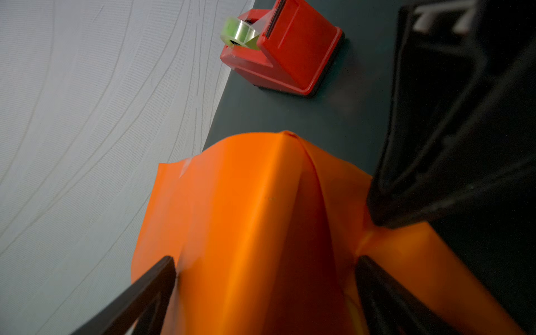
> Would the jaws have to travel up or down in the wrist-cam image to be aimed directly at the red tape dispenser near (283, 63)?
up
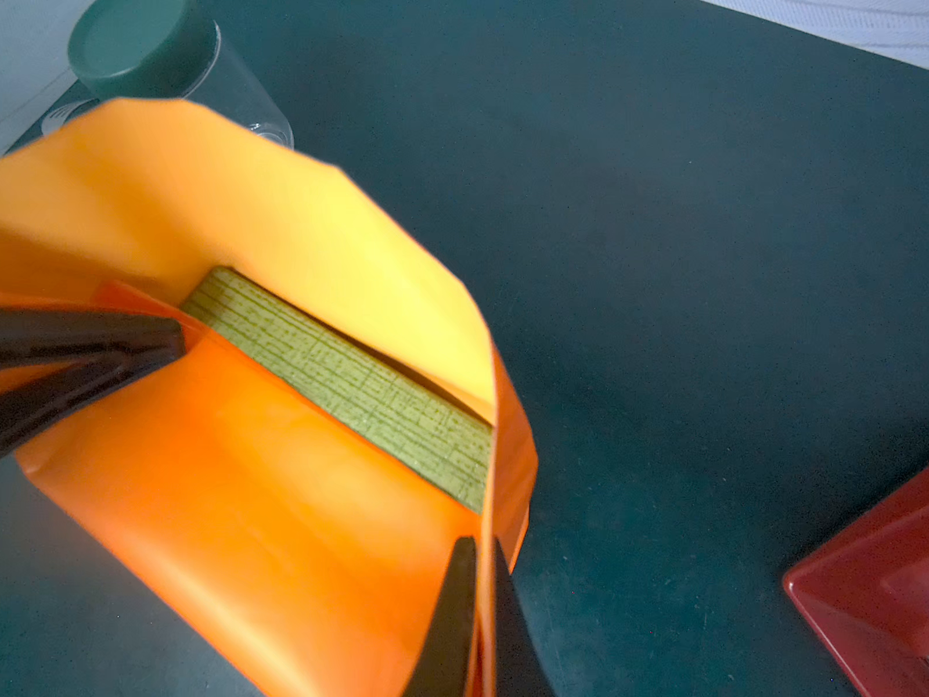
> Would the jaws have to travel up or down in the wrist-cam image to be aimed directly at the green lid?
up
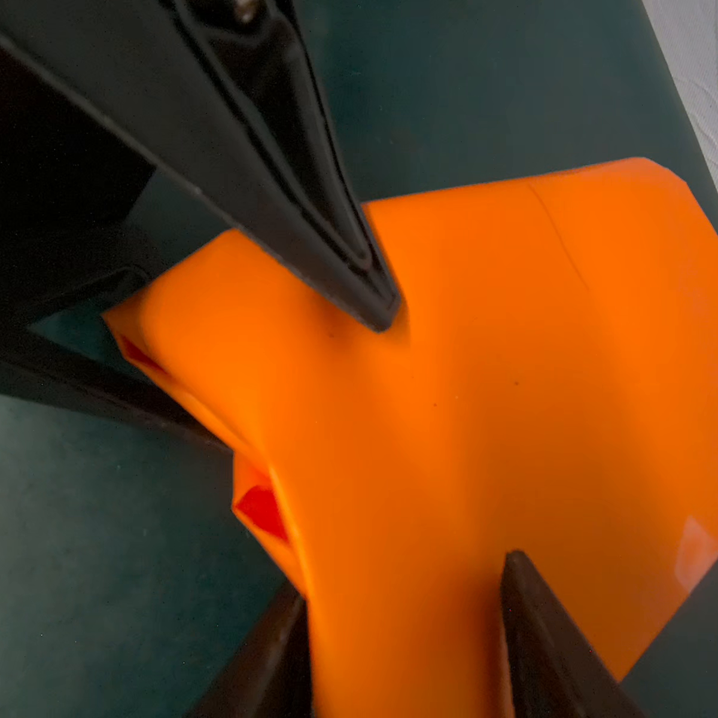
> Would the jaws have to travel up or down in the wrist-cam image to be aimed directly at the orange paper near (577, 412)?
up
